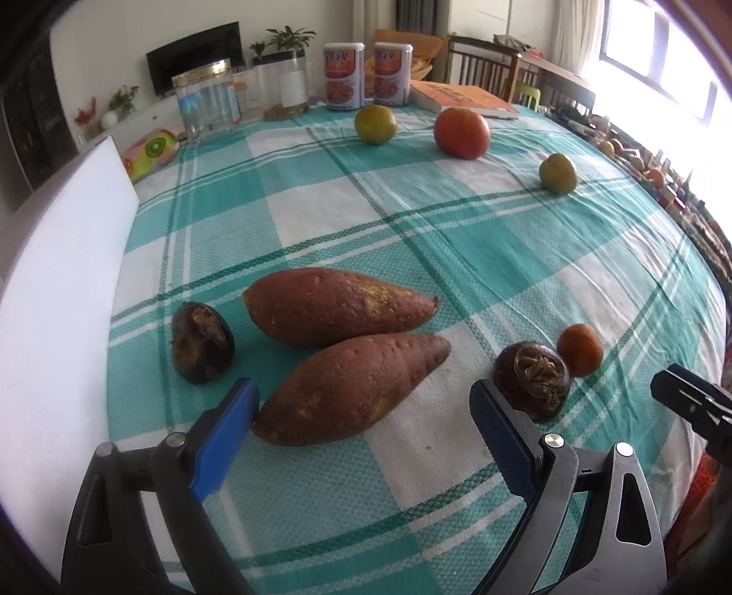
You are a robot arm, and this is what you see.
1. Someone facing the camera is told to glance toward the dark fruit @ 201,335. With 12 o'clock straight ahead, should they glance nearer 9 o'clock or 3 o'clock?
3 o'clock
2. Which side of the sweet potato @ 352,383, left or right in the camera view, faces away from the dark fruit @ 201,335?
Right
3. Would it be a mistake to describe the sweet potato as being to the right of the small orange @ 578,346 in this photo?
Yes
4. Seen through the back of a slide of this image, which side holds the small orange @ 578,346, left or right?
Left
